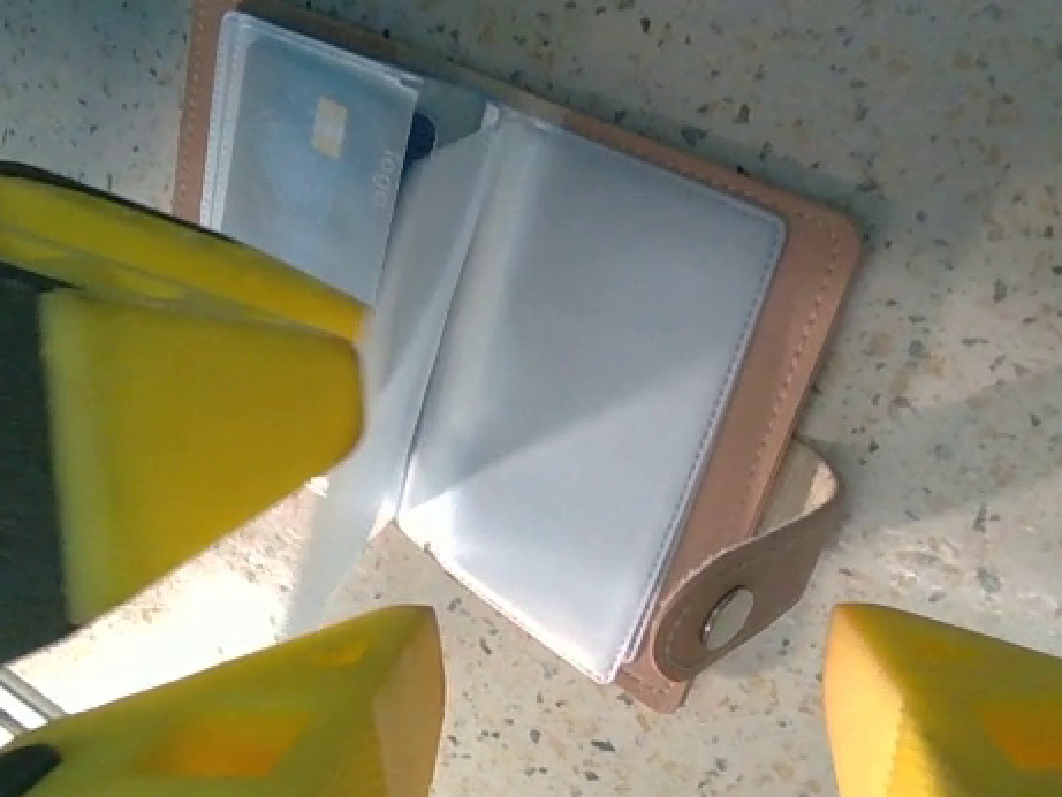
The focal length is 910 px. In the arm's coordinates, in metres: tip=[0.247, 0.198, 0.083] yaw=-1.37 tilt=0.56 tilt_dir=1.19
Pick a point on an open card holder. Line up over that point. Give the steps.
Open card holder: pixel (812, 330)
Spot straight below the gripper: (825, 449)
Gap right in the picture ≈ -0.003 m
Gap up in the picture ≈ 0.021 m
Picture right, in the arm's axes = (cos(yaw), sin(yaw)) = (cos(-1.37), sin(-1.37)) = (0.199, -0.980)
Picture up, in the arm's axes = (-sin(yaw), cos(yaw)) = (0.980, 0.199)
Move = gap right × picture right + gap up × picture up = -0.003 × (0.199, -0.980) + 0.021 × (0.980, 0.199) = (0.020, 0.007) m
Goal = tip + move = (0.247, 0.198) + (0.020, 0.007) = (0.267, 0.205) m
Length of the move = √(0.020² + 0.007²) = 0.021 m
Lined up to begin with (within 0.02 m)? 0.021 ≥ 0.02, so no
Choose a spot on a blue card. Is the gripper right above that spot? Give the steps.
Blue card: pixel (323, 150)
Spot straight below the gripper: (825, 449)
Gap right in the picture ≈ -0.100 m
Gap up in the picture ≈ 0.053 m
Picture right, in the arm's axes = (cos(yaw), sin(yaw)) = (cos(-1.37), sin(-1.37)) = (0.199, -0.980)
Picture up, in the arm's axes = (-sin(yaw), cos(yaw)) = (0.980, 0.199)
Move = gap right × picture right + gap up × picture up = -0.100 × (0.199, -0.980) + 0.053 × (0.980, 0.199) = (0.032, 0.109) m
Goal = tip + move = (0.247, 0.198) + (0.032, 0.109) = (0.279, 0.307) m
Length of the move = √(0.032² + 0.109²) = 0.114 m
Lined up (within 0.02 m)? 0.114 ≥ 0.02, so no
